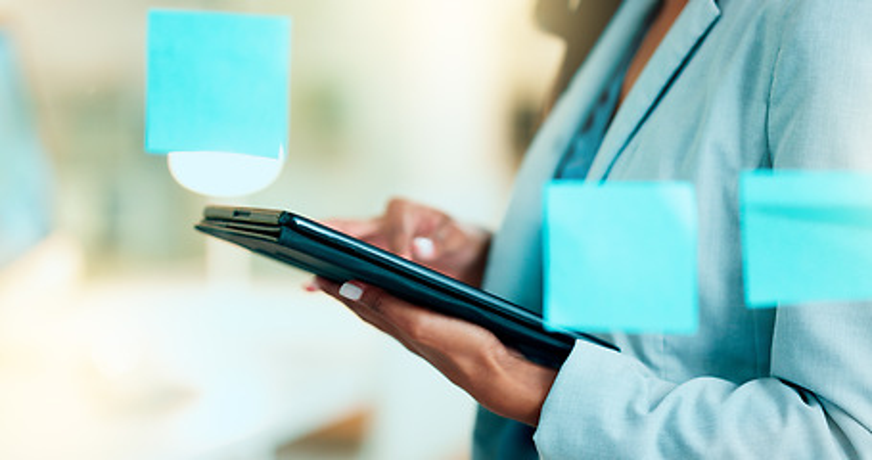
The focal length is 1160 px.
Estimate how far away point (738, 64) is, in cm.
57.7
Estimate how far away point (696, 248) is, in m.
0.59
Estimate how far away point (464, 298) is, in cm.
54.6
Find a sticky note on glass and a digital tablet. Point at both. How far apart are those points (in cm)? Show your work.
Sticky note on glass: pixel (621, 257), depth ≈ 62.4 cm
Digital tablet: pixel (388, 276), depth ≈ 54.0 cm
Gap across the image ≈ 12.2 cm
Depth gap = 62.4 − 54.0 = 8.4 cm
Straight-line distance = √(gap across the image² + depth gap²) = √(12.2² + 8.4²) = 14.8 cm
